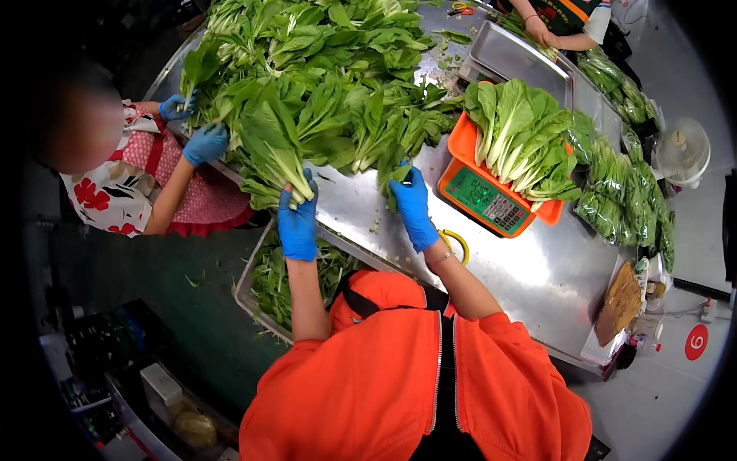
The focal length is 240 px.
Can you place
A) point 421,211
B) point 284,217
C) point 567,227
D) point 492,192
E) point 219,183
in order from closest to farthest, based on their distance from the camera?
point 284,217
point 421,211
point 492,192
point 567,227
point 219,183

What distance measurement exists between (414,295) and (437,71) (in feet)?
1.936

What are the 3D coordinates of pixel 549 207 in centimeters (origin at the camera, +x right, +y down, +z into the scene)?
(37.4, -5.1, 43.0)

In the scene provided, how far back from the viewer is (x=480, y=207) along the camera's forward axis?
0.490m

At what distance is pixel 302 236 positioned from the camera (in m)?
0.380

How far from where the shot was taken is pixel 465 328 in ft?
0.813

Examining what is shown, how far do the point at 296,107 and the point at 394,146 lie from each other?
9.37 inches

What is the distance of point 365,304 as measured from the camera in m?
0.401

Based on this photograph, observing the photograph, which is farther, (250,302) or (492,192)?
(250,302)

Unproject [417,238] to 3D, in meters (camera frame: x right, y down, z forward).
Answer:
(0.060, 0.014, 0.403)

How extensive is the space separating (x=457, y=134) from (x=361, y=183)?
0.232 m

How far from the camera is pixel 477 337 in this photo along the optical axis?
22.8 centimetres

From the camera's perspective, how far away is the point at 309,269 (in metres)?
0.394

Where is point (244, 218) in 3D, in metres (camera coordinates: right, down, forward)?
(-0.622, -0.052, 0.940)

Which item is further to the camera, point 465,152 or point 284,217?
point 465,152

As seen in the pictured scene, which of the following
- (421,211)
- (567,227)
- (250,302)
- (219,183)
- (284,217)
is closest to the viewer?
(284,217)

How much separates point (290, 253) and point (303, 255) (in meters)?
0.023

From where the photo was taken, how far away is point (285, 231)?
367mm

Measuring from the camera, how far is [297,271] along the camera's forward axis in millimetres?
387

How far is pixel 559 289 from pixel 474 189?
411mm

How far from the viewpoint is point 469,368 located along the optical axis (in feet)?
0.656

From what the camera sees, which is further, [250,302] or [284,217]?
[250,302]

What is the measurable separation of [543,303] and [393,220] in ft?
1.567
